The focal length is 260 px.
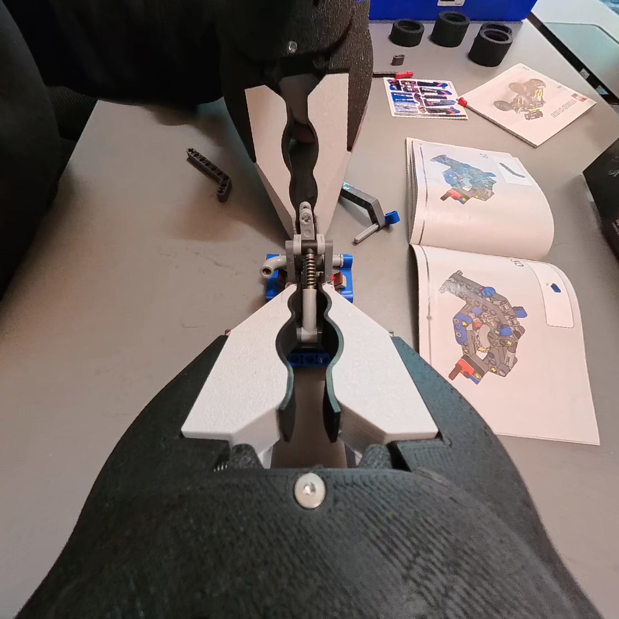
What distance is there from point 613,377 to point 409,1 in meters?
0.522

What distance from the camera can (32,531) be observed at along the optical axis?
12.2 cm

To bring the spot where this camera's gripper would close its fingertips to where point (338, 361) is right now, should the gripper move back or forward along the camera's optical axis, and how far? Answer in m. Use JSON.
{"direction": "back", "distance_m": 0.069}

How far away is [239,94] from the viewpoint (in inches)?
6.41

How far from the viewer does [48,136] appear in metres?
0.186

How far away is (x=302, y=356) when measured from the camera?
147 mm

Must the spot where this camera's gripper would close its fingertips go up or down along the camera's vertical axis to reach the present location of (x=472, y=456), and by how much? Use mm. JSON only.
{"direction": "down", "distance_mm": 48}

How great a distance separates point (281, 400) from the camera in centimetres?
7.1

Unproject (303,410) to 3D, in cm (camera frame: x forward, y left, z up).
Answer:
(15.1, 0.3, -5.9)

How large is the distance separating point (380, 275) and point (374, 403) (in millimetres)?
138

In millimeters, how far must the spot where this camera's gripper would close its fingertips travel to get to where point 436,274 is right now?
93

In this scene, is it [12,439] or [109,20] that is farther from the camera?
[109,20]

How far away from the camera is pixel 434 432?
0.210 feet

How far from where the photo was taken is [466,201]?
206mm

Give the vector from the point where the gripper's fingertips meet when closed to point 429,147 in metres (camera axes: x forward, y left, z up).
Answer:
(0.099, -0.116, 0.142)

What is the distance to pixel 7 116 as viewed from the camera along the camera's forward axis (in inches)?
6.30

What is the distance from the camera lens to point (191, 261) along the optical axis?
19.0 centimetres

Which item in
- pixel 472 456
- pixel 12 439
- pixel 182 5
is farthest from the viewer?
pixel 182 5

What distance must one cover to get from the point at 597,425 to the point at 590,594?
83 millimetres

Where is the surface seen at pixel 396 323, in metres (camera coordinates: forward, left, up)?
(0.178, -0.059, -0.009)

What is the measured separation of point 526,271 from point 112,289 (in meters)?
0.287

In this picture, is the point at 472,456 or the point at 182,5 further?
the point at 182,5

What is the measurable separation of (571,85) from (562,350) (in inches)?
15.19

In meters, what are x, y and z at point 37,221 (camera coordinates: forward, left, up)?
(0.185, 0.193, 0.063)

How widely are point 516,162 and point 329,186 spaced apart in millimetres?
208

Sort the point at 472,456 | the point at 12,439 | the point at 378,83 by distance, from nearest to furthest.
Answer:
the point at 472,456 < the point at 12,439 < the point at 378,83

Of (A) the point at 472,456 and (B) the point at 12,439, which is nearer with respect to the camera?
(A) the point at 472,456
